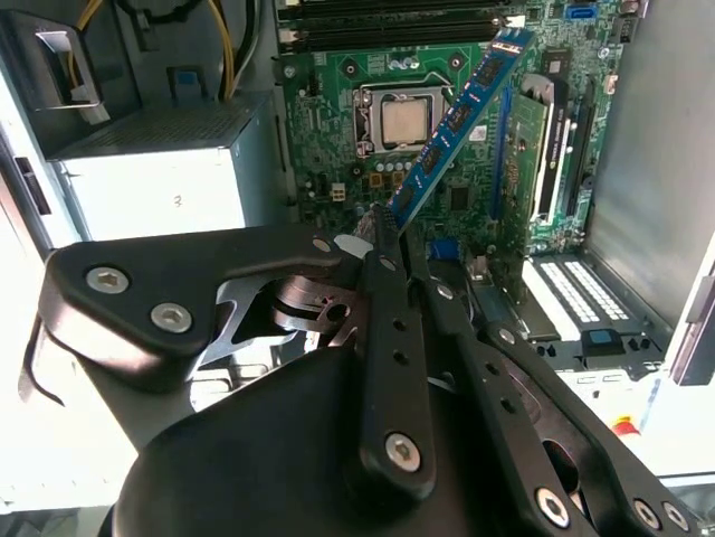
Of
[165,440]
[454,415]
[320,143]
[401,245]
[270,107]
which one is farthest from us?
[320,143]

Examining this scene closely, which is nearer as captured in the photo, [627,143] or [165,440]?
[165,440]

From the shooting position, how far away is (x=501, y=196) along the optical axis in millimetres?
345

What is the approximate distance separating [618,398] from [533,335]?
23.8 centimetres

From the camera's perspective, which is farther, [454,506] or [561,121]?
[561,121]

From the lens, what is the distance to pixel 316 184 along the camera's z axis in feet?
1.164

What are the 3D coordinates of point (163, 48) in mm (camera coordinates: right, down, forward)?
(-137, -153, 311)

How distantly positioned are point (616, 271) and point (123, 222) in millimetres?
345

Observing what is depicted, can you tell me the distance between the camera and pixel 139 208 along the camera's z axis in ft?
0.688

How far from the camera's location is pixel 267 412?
0.239 ft

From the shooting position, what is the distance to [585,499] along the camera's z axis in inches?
3.33

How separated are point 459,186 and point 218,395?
23.8 cm

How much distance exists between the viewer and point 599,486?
83 mm

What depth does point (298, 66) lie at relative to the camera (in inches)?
12.24

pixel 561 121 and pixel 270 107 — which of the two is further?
pixel 270 107

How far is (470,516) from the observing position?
0.068 metres

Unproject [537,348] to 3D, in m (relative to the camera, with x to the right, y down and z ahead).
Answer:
(0.119, 0.055, 0.289)

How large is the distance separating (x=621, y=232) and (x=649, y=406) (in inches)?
9.66

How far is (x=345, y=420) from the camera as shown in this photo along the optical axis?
7.6 cm

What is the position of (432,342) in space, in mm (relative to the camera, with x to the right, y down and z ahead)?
(18, 18, 105)

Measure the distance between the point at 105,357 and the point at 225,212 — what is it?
14.7 centimetres

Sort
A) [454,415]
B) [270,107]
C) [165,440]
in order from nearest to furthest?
1. [165,440]
2. [454,415]
3. [270,107]

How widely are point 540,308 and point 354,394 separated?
0.282 metres
